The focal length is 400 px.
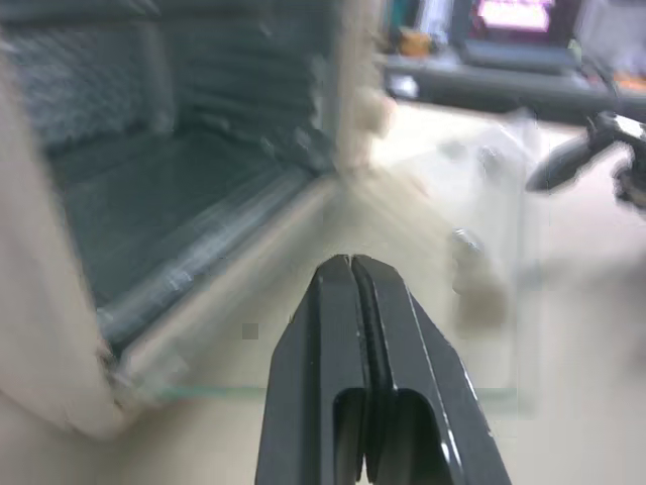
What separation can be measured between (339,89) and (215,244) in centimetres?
16.4

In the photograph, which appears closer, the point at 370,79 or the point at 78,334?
the point at 78,334

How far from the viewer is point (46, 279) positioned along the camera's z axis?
0.12 meters

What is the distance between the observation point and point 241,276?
0.22 metres

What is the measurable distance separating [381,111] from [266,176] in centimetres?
11.5

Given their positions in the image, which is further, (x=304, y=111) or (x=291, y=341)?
(x=304, y=111)

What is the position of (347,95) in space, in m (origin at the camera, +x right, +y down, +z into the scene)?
(0.020, -0.118, 0.315)

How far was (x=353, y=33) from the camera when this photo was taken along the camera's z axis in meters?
0.29

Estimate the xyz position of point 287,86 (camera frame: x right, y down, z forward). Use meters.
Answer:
(-0.031, -0.135, 0.339)

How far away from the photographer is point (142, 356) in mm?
164

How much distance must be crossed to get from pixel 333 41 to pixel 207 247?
184 mm

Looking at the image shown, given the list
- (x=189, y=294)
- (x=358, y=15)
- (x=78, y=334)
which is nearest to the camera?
(x=78, y=334)

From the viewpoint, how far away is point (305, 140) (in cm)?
35.1

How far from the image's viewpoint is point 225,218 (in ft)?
0.88

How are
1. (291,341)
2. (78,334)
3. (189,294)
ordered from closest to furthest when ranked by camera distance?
(291,341)
(78,334)
(189,294)

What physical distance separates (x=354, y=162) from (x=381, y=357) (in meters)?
0.30

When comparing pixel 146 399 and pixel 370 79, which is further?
pixel 370 79

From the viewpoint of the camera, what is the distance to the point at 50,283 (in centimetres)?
12.6

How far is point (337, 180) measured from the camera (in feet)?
1.12

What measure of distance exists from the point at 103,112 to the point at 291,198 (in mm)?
212

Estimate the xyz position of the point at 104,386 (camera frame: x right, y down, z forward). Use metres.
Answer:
(-0.087, 0.057, 0.157)

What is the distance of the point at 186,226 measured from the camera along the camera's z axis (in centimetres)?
25.6

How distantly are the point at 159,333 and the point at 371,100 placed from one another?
0.25m
